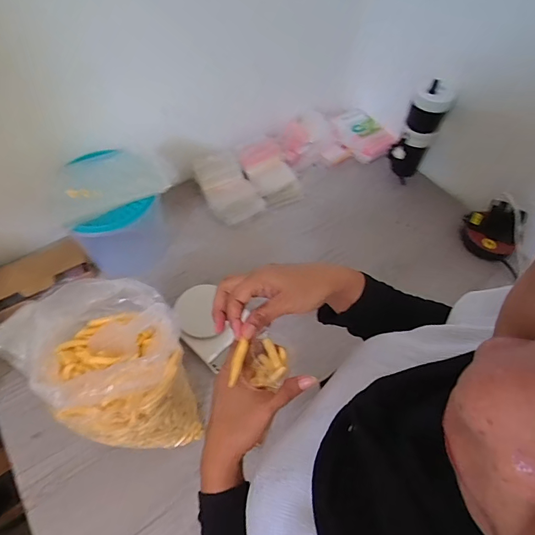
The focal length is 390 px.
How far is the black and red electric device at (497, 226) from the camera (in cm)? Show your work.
Edges: (462, 220), (525, 220)
Real size ≈ 14.4 cm
Size in the image = 525 − 462 = 63 px
Distance from the camera = focal length × real size ÷ size in the image = 390 × 14.4 ÷ 63 = 89.1 cm
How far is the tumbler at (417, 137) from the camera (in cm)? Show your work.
Edges: (442, 83), (393, 173)
Real size ≈ 24.8 cm
Size in the image = √((442 − 393)² + (173 − 83)²) = 102 px
Distance from the camera = focal length × real size ÷ size in the image = 390 × 24.8 ÷ 102 = 94.8 cm
